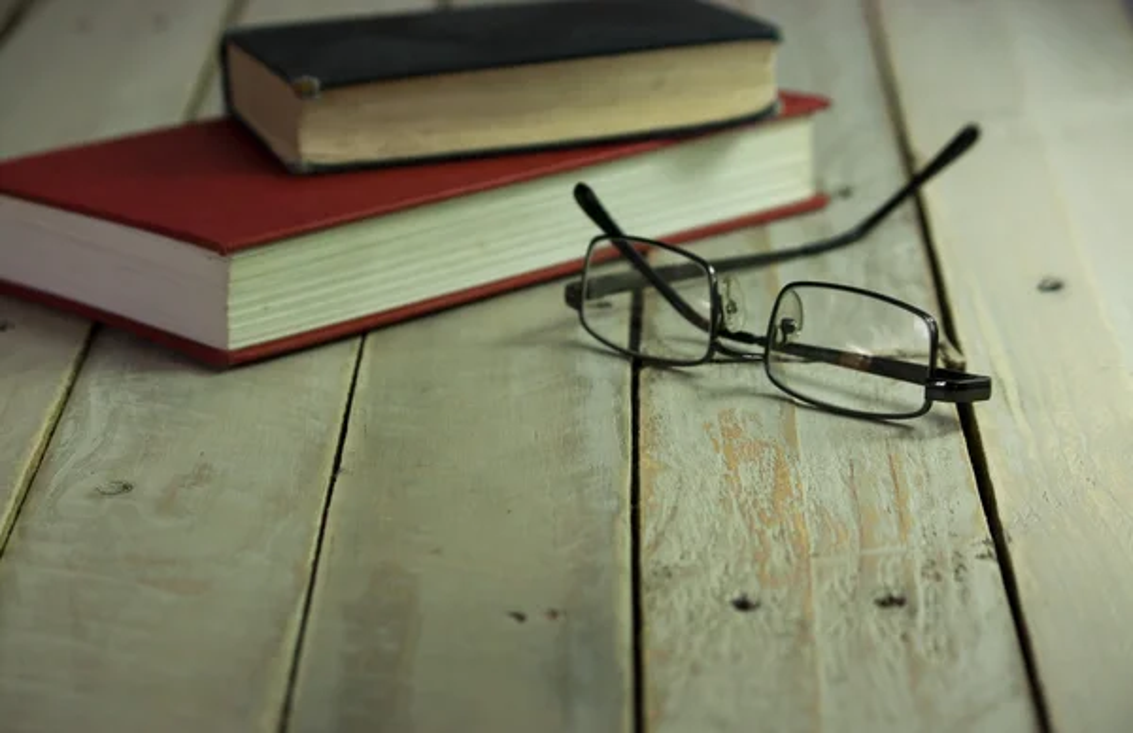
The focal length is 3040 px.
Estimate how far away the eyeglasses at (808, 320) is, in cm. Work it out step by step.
Opposite edges: (572, 195), (980, 133)
Real size ≈ 12.9 cm
Size in the image = √((980 − 572)² + (195 − 133)²) = 413 px
Depth = focal length × real size ÷ size in the image = 3040 × 12.9 ÷ 413 = 95.0 cm
